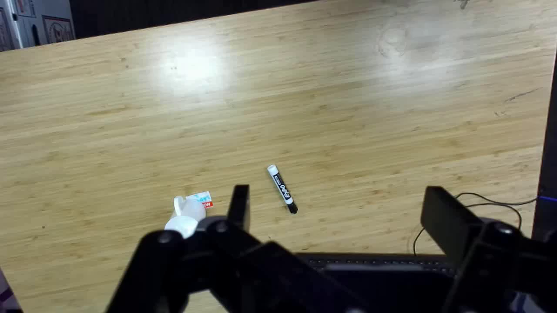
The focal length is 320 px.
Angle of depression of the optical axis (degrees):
70°
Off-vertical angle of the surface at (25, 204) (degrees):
90°
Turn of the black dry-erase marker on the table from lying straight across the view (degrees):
63°
